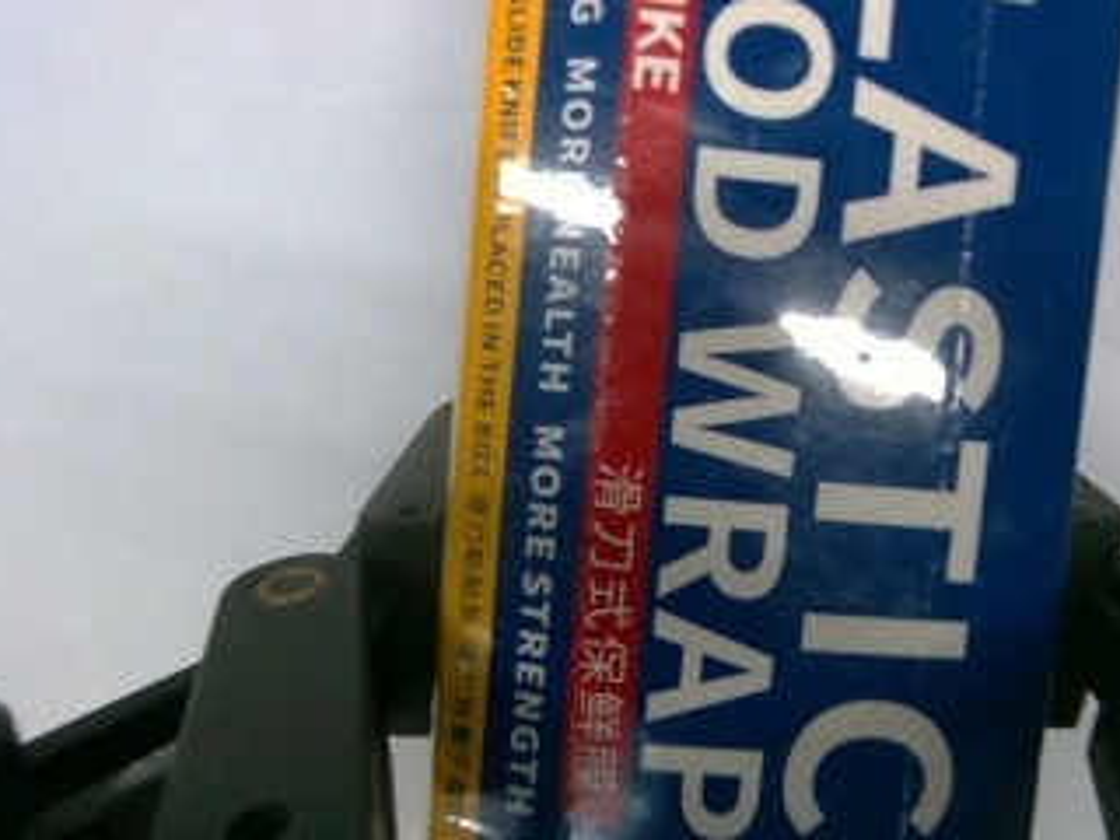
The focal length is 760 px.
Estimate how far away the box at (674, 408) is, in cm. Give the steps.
Actual size ≈ 5.6 cm
Opposite edges: (461, 389), (1071, 445)
Size in the image = sqrt((1071 - 461)^2 + (445 - 389)^2) = 613 px
Depth = focal length * actual size / size in the image = 760 * 5.6 / 613 = 6.9 cm
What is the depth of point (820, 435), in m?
0.069
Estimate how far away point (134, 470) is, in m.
0.122
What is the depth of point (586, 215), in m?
0.070
